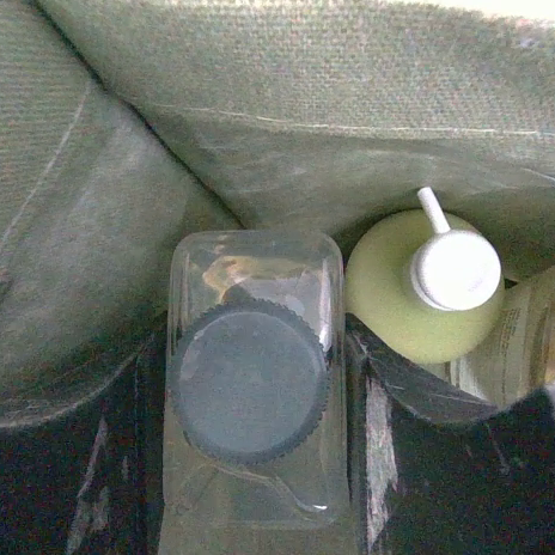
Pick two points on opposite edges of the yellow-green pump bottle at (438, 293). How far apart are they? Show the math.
Real span: about 7.4 cm
Edges: (368, 231), (485, 336)
Apparent span = sqrt((485 - 368)^2 + (336 - 231)^2) = 157 px
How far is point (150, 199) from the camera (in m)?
0.109
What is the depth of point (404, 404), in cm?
7.6
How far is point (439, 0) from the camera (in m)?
0.057
